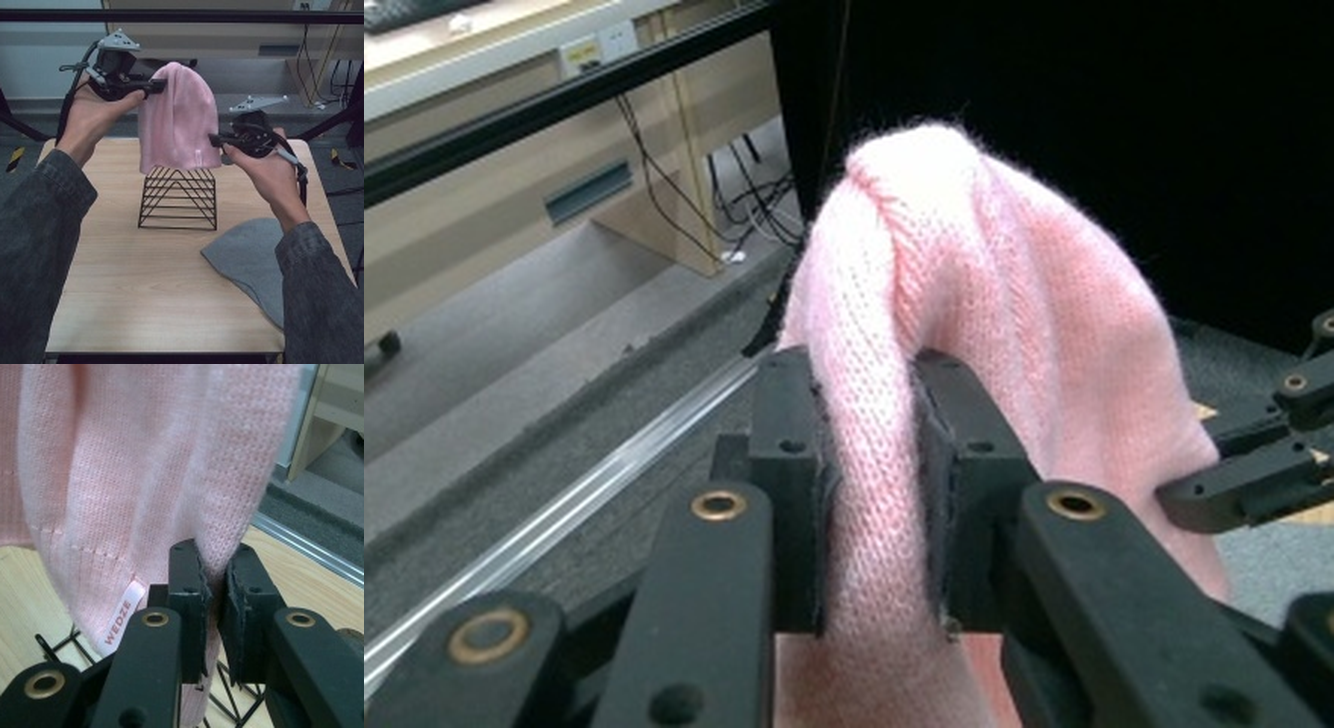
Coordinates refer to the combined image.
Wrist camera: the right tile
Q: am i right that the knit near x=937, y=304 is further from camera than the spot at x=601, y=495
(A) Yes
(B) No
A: (B) No
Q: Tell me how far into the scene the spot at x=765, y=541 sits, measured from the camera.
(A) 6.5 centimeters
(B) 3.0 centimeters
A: (A) 6.5 centimeters
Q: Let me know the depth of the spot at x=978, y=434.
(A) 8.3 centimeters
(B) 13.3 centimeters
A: (A) 8.3 centimeters
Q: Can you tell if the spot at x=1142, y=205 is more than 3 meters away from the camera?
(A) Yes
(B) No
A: (B) No
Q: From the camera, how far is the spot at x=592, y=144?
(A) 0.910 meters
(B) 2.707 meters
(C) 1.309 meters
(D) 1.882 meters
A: (C) 1.309 meters
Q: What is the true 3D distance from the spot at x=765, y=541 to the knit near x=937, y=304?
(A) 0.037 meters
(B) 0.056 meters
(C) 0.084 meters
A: (B) 0.056 meters
